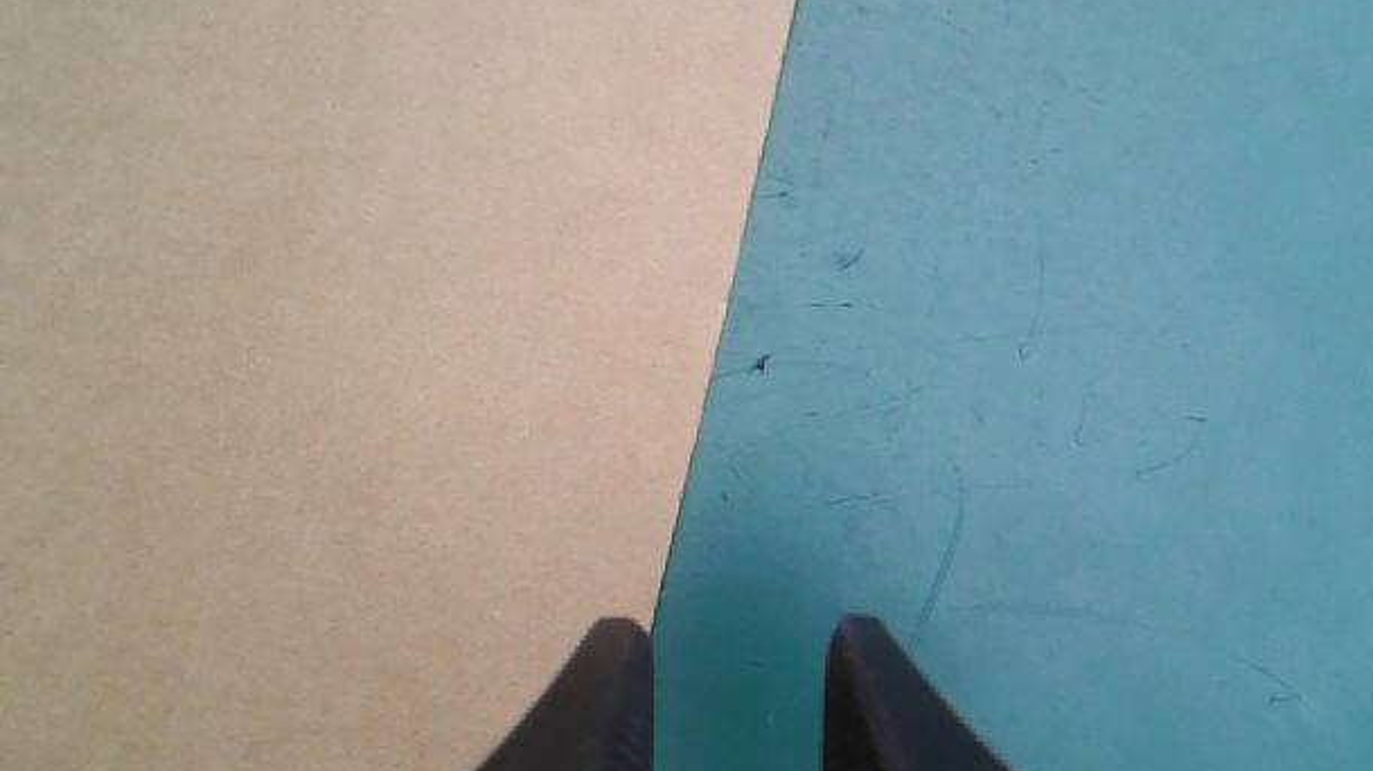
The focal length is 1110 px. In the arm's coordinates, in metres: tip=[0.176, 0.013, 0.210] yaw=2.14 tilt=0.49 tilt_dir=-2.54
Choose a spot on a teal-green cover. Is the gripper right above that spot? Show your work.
Teal-green cover: pixel (1083, 368)
Spot straight below the gripper: (731, 618)
Gap right in the image ≈ 0.083 m
Gap up in the image ≈ 0.061 m
Image right, in the arm's axes = (cos(yaw), sin(yaw)) = (cos(2.14), sin(2.14)) = (-0.539, 0.842)
Image up, in the arm's axes = (-sin(yaw), cos(yaw)) = (-0.842, -0.539)
Move = gap right · image right + gap up · image up = 0.083 · (-0.539, 0.842) + 0.061 · (-0.842, -0.539) = (-0.096, 0.037) m
Target = tip + move = (0.176, 0.013) + (-0.096, 0.037) = (0.080, 0.050) m
Distance to move = √((-0.096)² + 0.037²) = 0.103 m
Lined up (within 0.02 m)? 0.103 ≥ 0.02, so no
